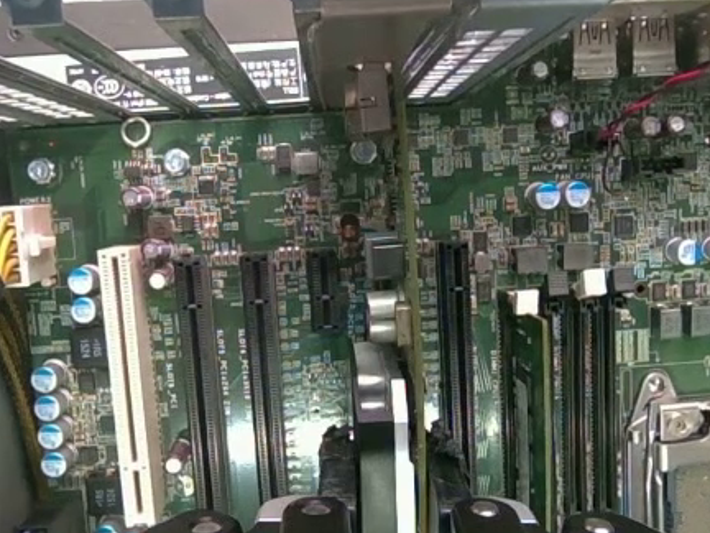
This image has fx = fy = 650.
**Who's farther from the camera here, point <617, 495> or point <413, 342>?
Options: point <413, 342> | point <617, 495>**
point <617, 495>

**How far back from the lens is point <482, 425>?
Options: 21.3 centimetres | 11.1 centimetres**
21.3 centimetres

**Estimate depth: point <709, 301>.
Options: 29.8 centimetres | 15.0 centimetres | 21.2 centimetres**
21.2 centimetres

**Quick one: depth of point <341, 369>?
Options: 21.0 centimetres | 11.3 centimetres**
21.0 centimetres

